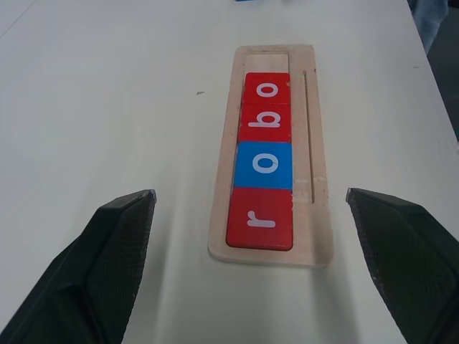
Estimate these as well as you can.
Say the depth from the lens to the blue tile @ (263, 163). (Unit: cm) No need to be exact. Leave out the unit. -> 16
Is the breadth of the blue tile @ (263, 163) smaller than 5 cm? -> yes
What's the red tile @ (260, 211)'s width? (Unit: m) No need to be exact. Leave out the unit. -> 0.03
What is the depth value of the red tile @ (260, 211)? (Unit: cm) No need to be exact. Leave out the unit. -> 14
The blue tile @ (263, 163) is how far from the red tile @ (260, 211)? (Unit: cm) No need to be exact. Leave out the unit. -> 3
